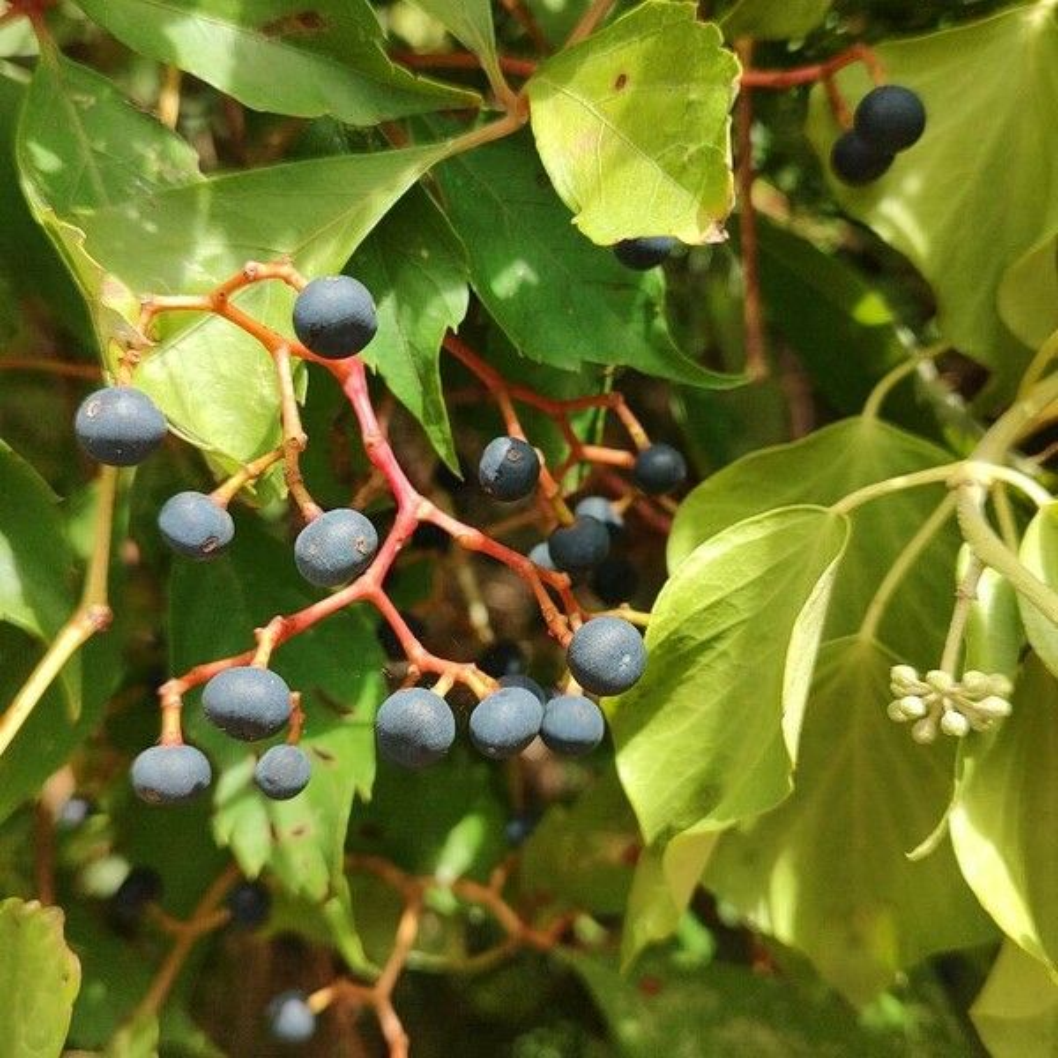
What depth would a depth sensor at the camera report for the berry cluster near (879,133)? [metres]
0.201
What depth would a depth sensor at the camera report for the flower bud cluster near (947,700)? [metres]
0.180
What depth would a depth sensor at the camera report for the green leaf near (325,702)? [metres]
0.206
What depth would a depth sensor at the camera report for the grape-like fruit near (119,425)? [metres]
0.173
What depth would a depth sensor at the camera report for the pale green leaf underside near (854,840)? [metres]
0.211
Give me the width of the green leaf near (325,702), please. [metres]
0.020
